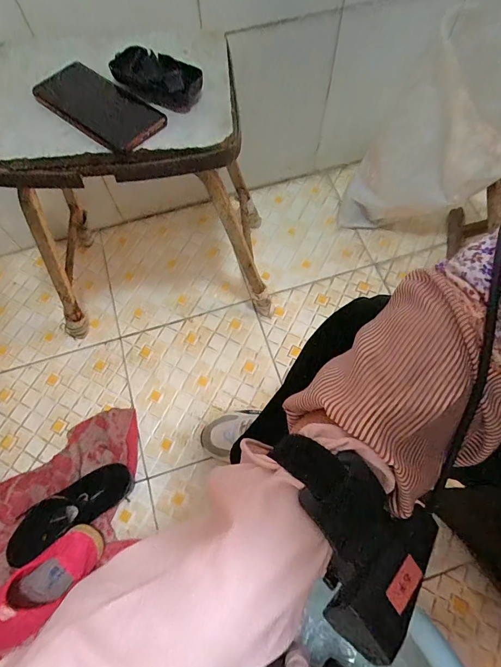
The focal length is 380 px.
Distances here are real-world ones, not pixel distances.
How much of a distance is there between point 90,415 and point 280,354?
388mm

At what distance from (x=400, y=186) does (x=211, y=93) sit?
1.519ft

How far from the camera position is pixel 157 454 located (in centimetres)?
70.2

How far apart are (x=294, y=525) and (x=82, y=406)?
26.59 inches

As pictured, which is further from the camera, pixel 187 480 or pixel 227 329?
pixel 227 329

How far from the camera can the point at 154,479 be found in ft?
2.256

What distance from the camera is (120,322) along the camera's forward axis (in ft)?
2.606

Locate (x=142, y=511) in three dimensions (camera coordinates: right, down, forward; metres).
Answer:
(-0.190, 0.315, 0.668)

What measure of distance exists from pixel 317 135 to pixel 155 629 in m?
0.895

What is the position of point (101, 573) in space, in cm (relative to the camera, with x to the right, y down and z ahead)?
(-6.6, 10.7, 16.8)

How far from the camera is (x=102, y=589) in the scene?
0.516ft

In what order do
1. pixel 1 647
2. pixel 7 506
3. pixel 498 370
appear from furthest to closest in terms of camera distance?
1. pixel 7 506
2. pixel 1 647
3. pixel 498 370

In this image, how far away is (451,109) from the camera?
605mm

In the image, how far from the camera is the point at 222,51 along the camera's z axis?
1.510ft

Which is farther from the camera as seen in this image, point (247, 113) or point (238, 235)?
point (247, 113)

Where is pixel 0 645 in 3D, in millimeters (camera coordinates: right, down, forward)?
(-379, 473, 573)

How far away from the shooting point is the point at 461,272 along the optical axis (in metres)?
0.227

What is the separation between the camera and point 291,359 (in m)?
0.760

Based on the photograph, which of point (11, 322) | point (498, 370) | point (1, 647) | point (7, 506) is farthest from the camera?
point (11, 322)

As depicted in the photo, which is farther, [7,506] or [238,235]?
[7,506]

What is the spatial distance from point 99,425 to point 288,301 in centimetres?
45.4

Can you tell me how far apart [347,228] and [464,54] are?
36.2cm

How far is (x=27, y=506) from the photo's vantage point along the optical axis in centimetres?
65.2
